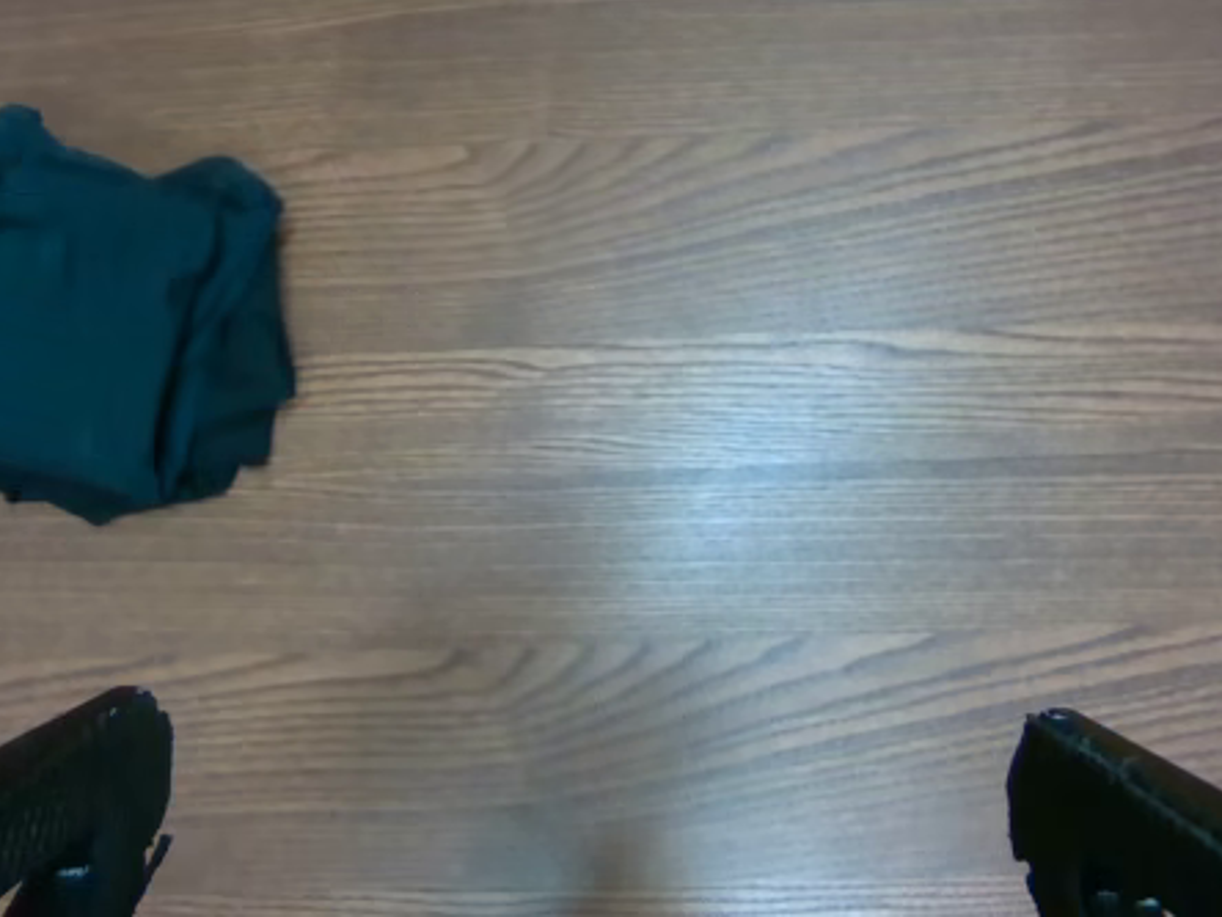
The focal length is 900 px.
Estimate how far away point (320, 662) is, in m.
0.473
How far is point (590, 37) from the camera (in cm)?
52.9
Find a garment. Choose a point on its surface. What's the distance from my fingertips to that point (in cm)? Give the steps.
Where the fingertips would meet: pixel (588, 739), depth ≈ 9.5 cm
Garment: pixel (64, 370), depth ≈ 42.3 cm
Ahead = object depth − fingertip depth = 42.3 − 9.5 = 32.8 cm
Right of the fingertips ≈ -25.3 cm
Down from the fingertips ≈ -5.9 cm
Straight-line distance = √(ahead² + right² + down²) = √(32.8² + (-25.3)² + (-5.9)²) = 41.8 cm
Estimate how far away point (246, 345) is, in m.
0.453
